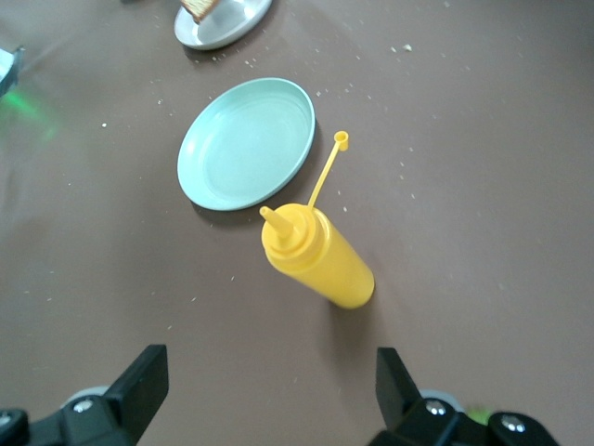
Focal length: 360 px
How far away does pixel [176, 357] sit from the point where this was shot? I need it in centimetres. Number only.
39.4
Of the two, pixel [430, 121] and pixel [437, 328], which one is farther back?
pixel [430, 121]
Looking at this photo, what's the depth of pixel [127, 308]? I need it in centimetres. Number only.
45.0
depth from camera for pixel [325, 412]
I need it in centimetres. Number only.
31.2
